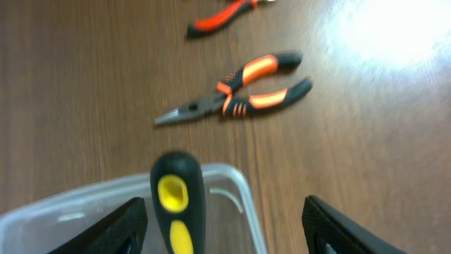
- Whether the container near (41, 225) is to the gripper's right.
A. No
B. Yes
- A
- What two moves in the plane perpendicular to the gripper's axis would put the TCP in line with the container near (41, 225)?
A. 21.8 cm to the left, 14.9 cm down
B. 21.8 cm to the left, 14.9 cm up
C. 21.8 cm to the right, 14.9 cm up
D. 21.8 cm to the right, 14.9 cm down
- A
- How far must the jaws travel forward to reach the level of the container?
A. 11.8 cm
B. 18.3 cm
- A
